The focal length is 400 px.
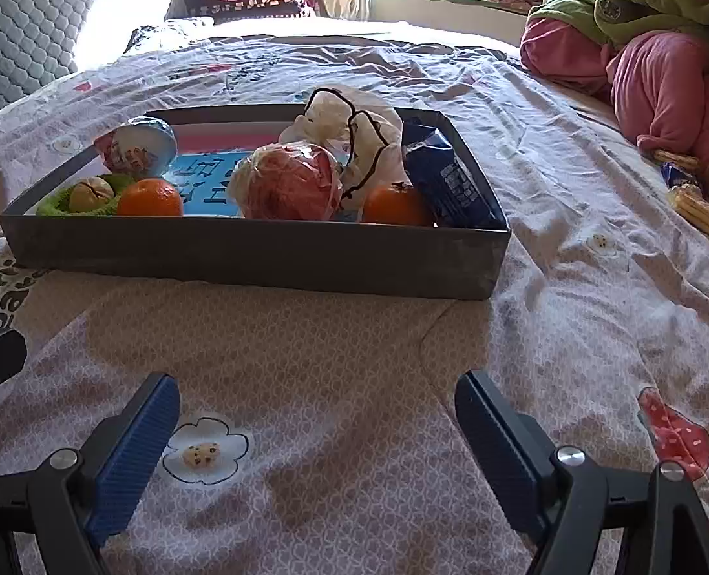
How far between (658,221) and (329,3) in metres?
2.527

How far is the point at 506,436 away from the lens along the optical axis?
0.083 meters

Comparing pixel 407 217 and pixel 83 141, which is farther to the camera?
pixel 83 141

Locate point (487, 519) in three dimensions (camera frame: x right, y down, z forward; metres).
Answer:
(0.045, 0.076, 0.109)

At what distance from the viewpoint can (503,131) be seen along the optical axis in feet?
1.333

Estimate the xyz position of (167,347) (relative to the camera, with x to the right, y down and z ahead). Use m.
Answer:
(-0.080, 0.027, 0.156)

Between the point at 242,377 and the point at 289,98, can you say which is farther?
the point at 289,98

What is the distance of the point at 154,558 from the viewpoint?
0.297 feet

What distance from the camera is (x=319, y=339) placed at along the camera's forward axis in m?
0.166

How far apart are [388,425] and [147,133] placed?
0.802 feet

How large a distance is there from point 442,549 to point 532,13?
1.180 meters

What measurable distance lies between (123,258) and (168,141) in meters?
0.111

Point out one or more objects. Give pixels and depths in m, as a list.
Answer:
- blue snack packet (446, 184): 0.170 m
- pinkish sheet (324, 462): 0.125 m
- white plastic bag (349, 120): 0.250 m

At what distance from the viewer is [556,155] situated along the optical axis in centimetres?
38.0

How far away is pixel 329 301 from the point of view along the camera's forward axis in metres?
0.183

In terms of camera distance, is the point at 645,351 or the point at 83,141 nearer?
the point at 645,351

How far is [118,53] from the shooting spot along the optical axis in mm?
982

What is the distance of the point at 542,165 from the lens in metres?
0.347
